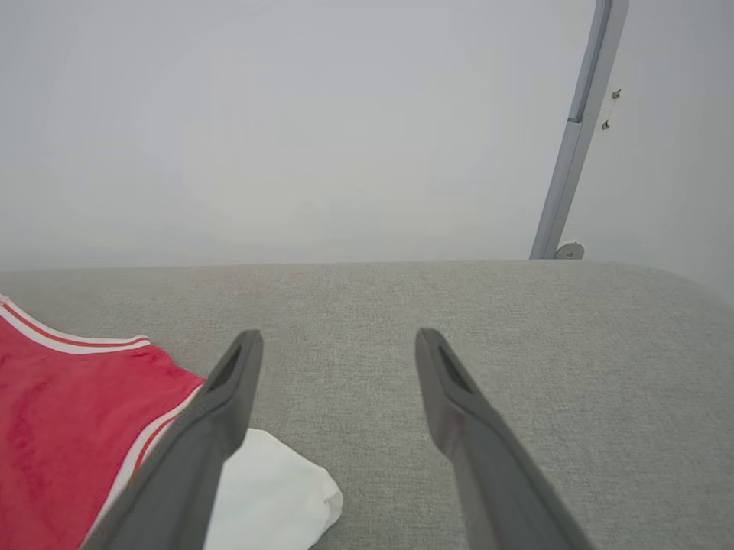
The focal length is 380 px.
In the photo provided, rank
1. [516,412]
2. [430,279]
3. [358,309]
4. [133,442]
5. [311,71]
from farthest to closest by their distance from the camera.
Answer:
1. [311,71]
2. [430,279]
3. [358,309]
4. [516,412]
5. [133,442]

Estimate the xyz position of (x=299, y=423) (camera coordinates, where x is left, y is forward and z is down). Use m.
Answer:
(0.044, 0.246, 0.097)

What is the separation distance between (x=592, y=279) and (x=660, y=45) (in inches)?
13.35

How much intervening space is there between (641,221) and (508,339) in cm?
47.2

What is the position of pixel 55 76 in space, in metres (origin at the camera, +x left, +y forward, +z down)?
(0.383, 0.424, -0.247)

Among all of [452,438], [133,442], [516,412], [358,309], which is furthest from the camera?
[358,309]

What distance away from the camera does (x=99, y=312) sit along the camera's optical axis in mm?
343

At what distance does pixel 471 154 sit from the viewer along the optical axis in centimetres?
50.5

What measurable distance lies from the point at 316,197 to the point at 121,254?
1.077ft

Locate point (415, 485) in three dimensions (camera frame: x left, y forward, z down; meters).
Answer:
(-0.027, 0.218, 0.119)

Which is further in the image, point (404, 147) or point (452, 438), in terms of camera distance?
point (404, 147)

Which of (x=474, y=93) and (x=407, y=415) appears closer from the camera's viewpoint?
(x=407, y=415)

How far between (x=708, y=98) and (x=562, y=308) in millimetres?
431

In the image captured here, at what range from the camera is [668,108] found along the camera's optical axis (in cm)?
53.7

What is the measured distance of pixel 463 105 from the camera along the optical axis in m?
0.47

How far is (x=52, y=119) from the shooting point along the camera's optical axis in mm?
452

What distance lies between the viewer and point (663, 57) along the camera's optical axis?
50.1cm

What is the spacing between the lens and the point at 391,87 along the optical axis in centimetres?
45.5

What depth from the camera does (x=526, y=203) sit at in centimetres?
54.5

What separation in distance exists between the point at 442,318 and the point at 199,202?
38.6 cm

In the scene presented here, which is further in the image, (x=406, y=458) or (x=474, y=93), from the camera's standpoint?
(x=474, y=93)

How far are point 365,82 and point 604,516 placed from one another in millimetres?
449

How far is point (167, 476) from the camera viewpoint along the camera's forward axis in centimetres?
6.6
